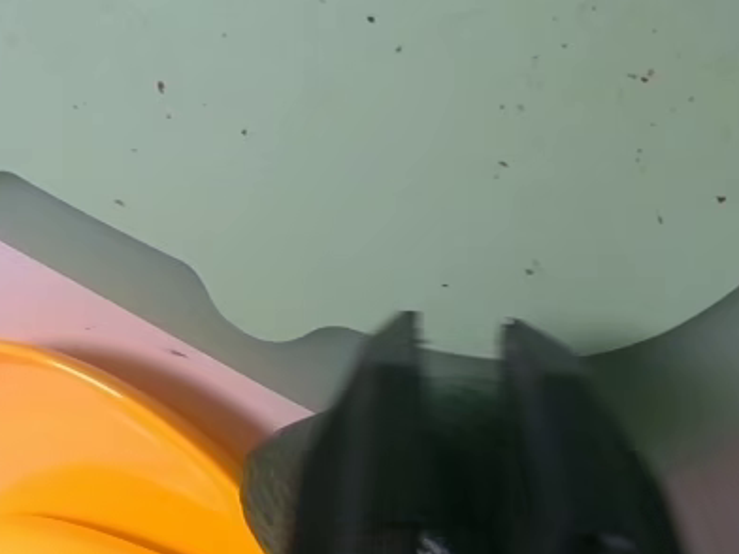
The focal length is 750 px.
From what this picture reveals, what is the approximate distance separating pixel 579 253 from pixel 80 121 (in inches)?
5.01

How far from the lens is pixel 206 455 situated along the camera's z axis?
19.0 cm

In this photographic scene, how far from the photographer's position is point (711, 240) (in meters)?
0.137

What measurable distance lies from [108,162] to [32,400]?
0.264 ft

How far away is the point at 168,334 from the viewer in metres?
0.202

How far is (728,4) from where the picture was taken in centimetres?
12.5

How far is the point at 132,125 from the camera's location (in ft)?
0.606

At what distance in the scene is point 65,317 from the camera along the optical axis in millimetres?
216

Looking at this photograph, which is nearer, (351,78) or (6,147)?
(351,78)

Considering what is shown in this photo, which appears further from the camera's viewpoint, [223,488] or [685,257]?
[223,488]

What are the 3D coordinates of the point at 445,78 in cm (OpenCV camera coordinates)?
(1.5, -4.0, 14.9)

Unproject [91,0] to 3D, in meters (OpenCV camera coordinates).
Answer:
(-0.065, -0.065, 0.179)

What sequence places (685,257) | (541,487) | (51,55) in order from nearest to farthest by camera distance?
(541,487) → (685,257) → (51,55)

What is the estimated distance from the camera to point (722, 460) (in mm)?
150

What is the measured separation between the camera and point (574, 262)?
5.91 inches

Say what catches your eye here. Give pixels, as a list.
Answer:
- dark avocado [443, 500]

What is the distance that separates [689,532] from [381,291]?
8.6cm

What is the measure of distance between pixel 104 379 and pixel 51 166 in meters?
0.058
